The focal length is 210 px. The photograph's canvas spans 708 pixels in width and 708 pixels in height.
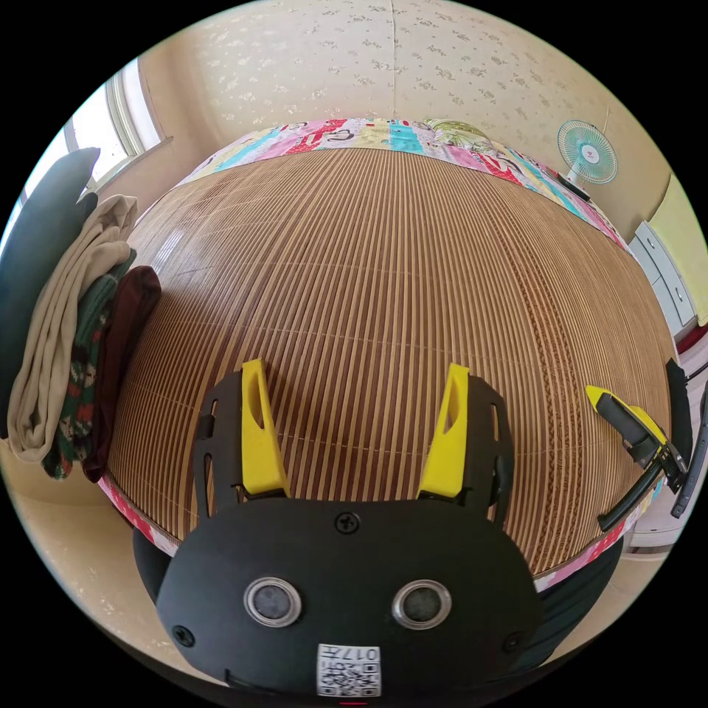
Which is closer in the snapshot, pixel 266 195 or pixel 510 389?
pixel 510 389

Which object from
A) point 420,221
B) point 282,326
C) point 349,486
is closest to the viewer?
point 349,486

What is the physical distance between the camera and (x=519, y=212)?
12.28 inches

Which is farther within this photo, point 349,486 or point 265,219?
point 265,219

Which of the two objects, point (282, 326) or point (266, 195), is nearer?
point (282, 326)

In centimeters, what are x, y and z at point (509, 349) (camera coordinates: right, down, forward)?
(16.1, -1.2, 18.7)

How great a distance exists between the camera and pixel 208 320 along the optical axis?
0.205 meters

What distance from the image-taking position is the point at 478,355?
18.4cm

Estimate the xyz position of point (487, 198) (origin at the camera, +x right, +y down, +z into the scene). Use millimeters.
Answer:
(290, -364, 325)

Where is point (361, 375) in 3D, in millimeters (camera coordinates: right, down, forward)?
(3, 12, 177)

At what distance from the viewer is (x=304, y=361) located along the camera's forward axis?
0.599 ft

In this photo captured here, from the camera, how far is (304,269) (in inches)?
8.89

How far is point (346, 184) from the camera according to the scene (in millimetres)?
320

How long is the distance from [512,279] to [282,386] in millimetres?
314

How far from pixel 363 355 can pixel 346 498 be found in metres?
0.118

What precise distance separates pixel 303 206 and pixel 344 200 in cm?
7.1

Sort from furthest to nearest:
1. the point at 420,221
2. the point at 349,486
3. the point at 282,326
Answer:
the point at 420,221 > the point at 282,326 > the point at 349,486

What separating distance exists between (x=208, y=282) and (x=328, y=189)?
0.275 m

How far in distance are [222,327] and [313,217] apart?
21.3cm

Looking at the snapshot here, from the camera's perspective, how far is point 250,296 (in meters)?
0.214

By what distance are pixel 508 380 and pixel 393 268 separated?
6.80 inches

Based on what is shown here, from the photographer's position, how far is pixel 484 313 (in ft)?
0.666

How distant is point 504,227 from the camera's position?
0.918 feet
